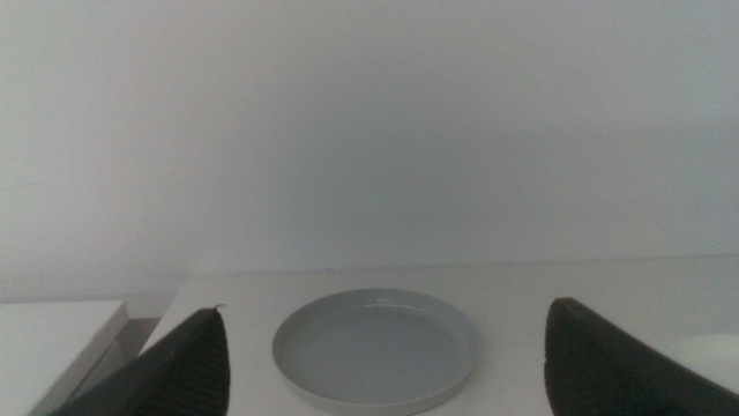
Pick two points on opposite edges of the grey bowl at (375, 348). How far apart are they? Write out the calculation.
True size ≈ 18.1 cm
Opposite edges: (273, 352), (477, 352)
Apparent size = 477 − 273 = 204 px
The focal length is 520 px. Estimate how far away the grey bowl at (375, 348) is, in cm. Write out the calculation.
Depth = focal length × true size / apparent size = 520 × 18.1 / 204 = 46.1 cm
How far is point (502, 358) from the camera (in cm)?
46.4
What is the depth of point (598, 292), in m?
0.577
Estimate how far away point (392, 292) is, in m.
0.550
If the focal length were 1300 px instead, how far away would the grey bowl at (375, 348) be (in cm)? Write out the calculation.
Depth = focal length × true size / apparent size = 1300 × 18.1 / 204 = 115.3 cm
